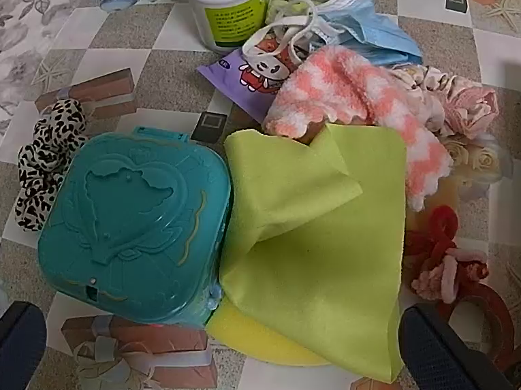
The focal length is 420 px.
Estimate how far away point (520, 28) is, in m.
0.274
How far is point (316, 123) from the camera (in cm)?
19.3
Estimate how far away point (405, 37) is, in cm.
25.1
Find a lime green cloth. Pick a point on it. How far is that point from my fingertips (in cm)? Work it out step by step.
Where the fingertips would meet: at (218, 294), depth ≈ 13.1 cm
Lime green cloth: at (314, 239), depth ≈ 18.5 cm
Forward = object depth − fingertip depth = 18.5 − 13.1 = 5.4 cm
Right of the fingertips ≈ 4.3 cm
Down from the fingertips ≈ -1.1 cm
Distance = √(forward² + right² + down²) = √(5.4² + 4.3² + (-1.1)²) = 7.0 cm
